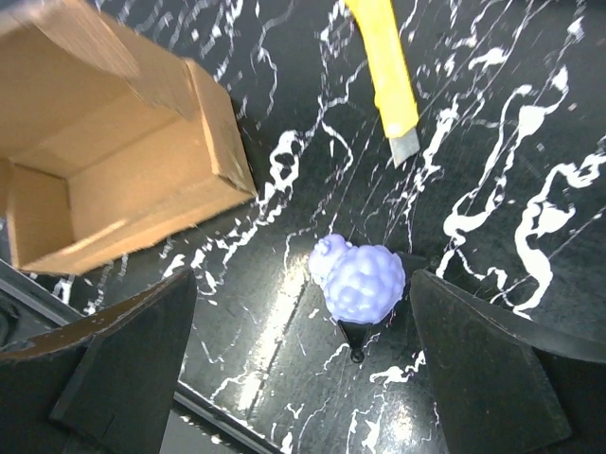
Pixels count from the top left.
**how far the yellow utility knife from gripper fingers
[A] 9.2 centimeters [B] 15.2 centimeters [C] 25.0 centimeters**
[B]

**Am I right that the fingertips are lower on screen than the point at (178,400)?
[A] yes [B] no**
[B]

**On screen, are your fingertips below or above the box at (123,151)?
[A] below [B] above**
[A]

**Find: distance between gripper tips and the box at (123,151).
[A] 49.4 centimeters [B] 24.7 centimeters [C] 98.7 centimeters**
[B]

